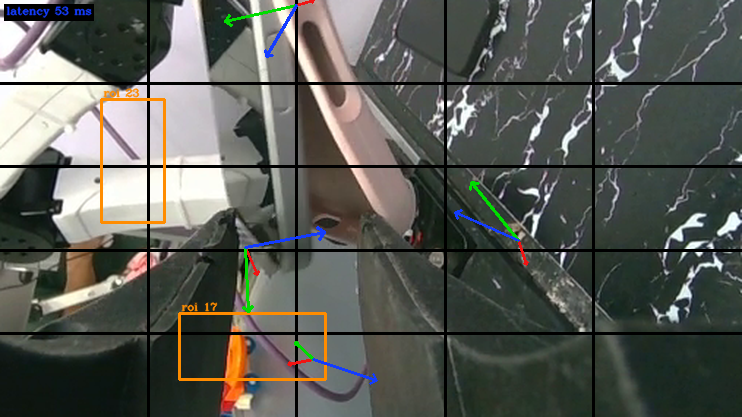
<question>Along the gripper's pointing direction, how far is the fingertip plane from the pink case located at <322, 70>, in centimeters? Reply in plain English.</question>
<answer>To be level with the pink case located at <322, 70>, the gripper must still advance 1.5 centimeters.</answer>
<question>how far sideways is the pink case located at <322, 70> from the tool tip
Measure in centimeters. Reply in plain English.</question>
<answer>To line the gripper up with the pink case located at <322, 70>, it needs to move 0.6 centimeters to the right.</answer>
